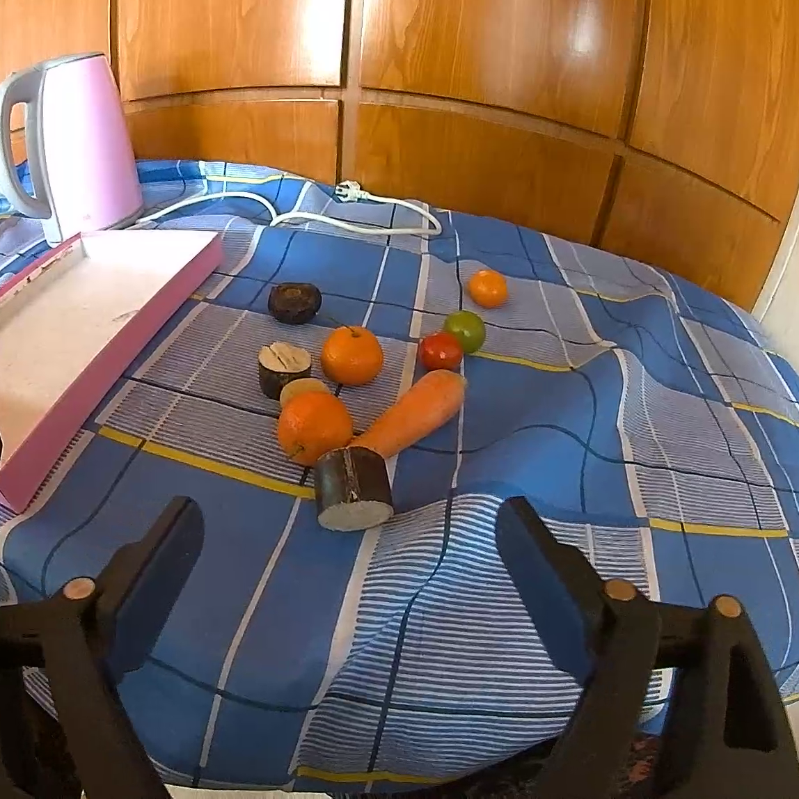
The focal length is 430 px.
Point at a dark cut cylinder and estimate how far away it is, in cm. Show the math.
Pixel: (355, 486)
Edge pixels: (314, 493), (390, 485)
Span in pixels = √((390 - 314)² + (493 - 485)²) = 76 px
Actual span ≈ 3.3 cm
Distance = focal length × actual span / span in pixels = 430 × 3.3 / 76 = 18.7 cm
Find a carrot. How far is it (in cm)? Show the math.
Pixel: (413, 417)
Edge pixels: (397, 400), (429, 434)
Span in pixels = √((429 - 397)² + (434 - 400)²) = 47 px
Actual span ≈ 2.6 cm
Distance = focal length × actual span / span in pixels = 430 × 2.6 / 47 = 23.8 cm
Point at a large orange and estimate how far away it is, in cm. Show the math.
Pixel: (313, 424)
Edge pixels: (279, 444), (344, 403)
Span in pixels = √((344 - 279)² + (444 - 403)²) = 77 px
Actual span ≈ 3.9 cm
Distance = focal length × actual span / span in pixels = 430 × 3.9 / 77 = 21.8 cm
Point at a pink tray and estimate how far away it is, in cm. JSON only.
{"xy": [113, 368], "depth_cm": 24.9}
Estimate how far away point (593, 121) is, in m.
0.425
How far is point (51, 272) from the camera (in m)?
0.356
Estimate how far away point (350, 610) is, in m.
0.150
